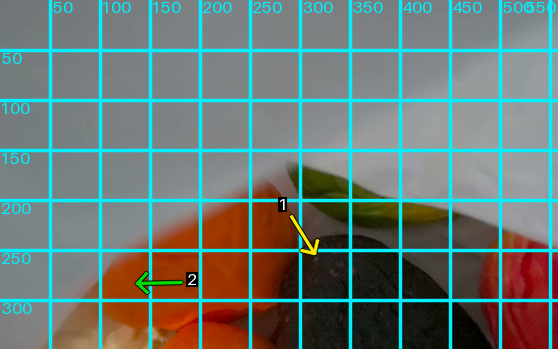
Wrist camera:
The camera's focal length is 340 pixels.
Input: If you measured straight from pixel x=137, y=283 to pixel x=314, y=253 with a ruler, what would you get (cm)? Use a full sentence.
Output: The segment joining pixel x=137, y=283 and pixel x=314, y=253 has a length of 5.7 cm.
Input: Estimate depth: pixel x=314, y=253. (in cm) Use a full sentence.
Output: From the viewpoint of this photo, pixel x=314, y=253 is 11.5 cm away.
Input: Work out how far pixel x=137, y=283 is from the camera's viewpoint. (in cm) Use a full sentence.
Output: From where the picture was taken, pixel x=137, y=283 is about 11.9 cm away.
